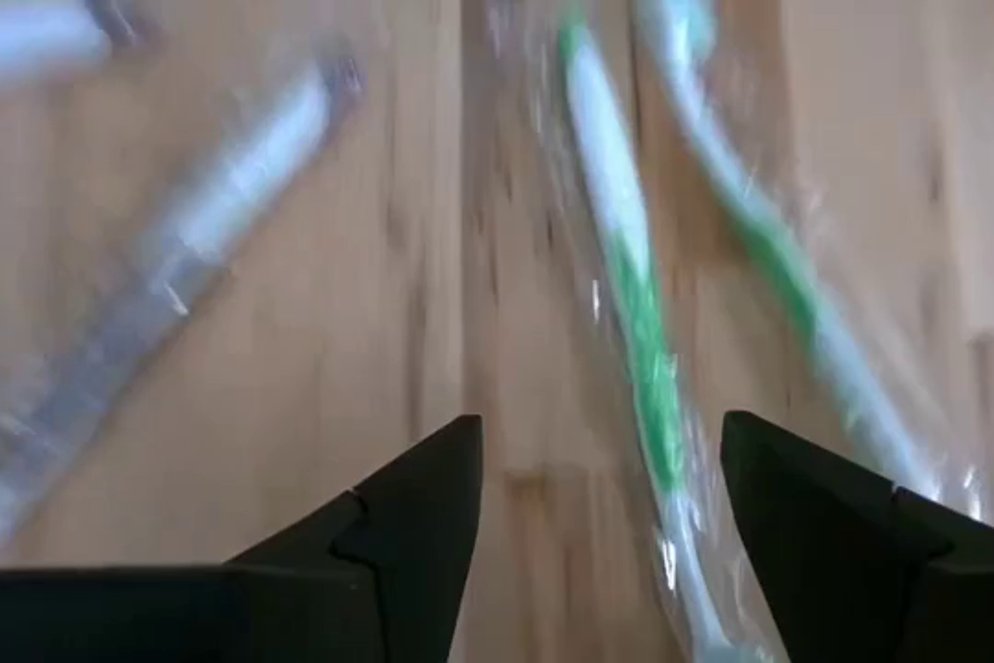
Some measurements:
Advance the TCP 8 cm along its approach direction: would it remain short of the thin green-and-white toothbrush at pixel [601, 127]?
no
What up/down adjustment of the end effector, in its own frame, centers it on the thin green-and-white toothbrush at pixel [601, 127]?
up by 5.1 cm
